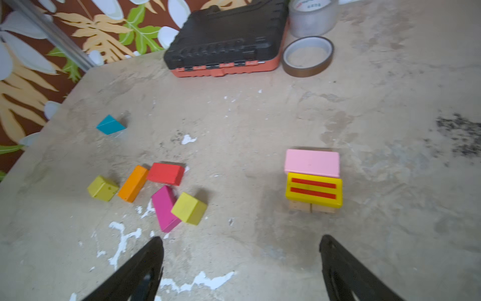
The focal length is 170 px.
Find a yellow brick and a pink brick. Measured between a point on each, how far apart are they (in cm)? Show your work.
Yellow brick: pixel (189, 208), depth ≈ 22.4 cm
Pink brick: pixel (308, 162), depth ≈ 20.5 cm
Offset across the image ≈ 16.0 cm
Depth offset = 22.4 - 20.5 = 1.9 cm
Distance = √(offset across the image² + depth offset²) = √(16.0² + 1.9²) = 16.1 cm
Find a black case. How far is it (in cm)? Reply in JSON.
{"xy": [238, 34], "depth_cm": 33.4}
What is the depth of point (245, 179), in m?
0.252
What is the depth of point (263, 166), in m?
0.252
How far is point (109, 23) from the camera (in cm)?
54.3
